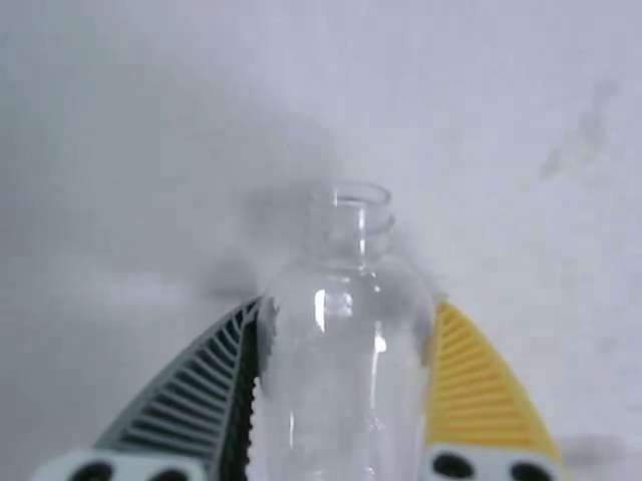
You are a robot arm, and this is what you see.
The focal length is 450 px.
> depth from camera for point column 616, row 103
11.9 cm
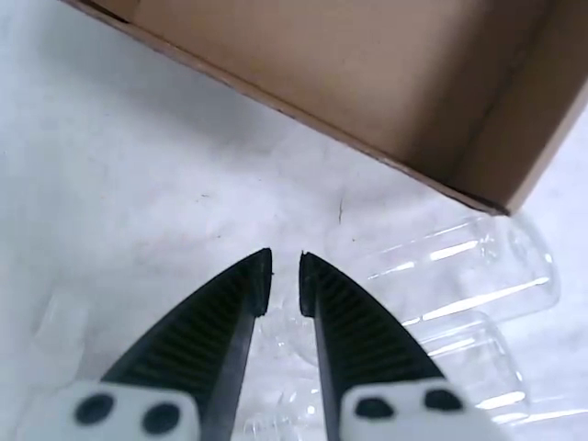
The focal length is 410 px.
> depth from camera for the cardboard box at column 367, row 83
17.4 cm
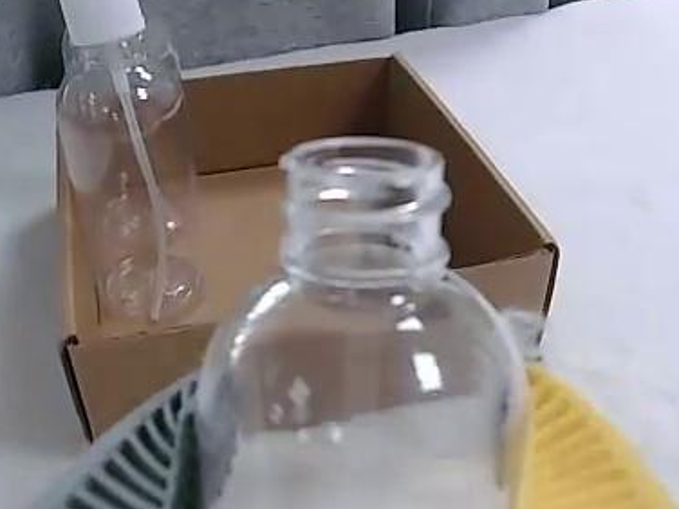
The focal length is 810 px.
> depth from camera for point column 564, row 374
29.3 cm
